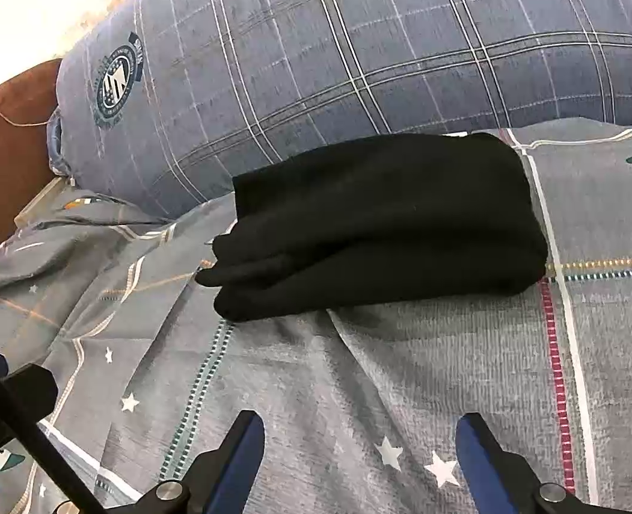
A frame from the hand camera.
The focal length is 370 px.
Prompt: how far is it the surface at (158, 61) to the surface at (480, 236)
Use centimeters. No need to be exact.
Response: 58 cm

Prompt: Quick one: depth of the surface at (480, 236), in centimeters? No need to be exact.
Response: 17 cm

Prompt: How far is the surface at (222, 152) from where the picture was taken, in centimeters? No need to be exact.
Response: 54 cm

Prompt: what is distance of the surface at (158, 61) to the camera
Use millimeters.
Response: 514 mm

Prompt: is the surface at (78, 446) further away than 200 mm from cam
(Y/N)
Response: Y

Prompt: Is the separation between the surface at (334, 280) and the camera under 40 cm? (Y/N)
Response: Y

